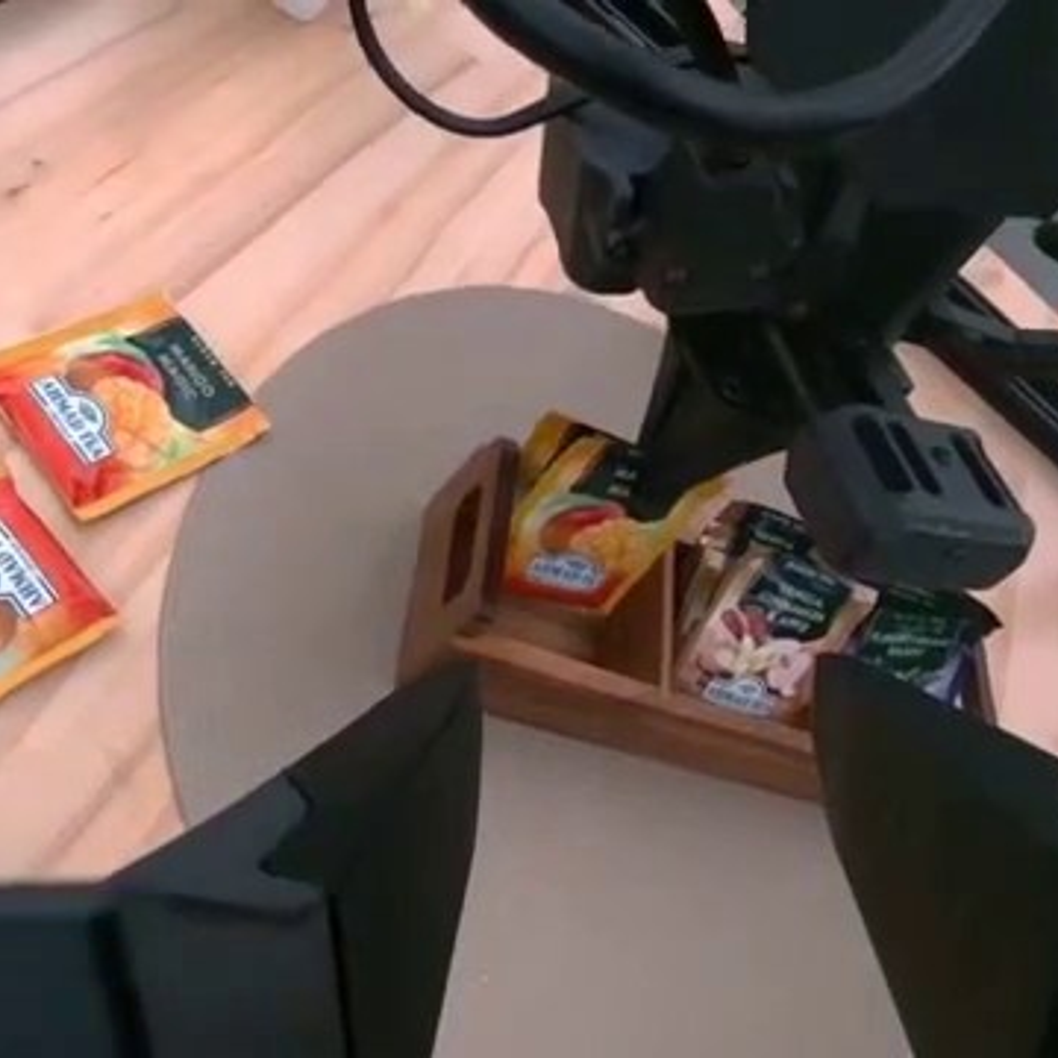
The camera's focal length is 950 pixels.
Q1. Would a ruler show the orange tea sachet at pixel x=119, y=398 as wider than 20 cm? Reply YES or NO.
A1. NO

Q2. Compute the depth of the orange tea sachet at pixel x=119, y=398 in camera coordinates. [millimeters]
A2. 322

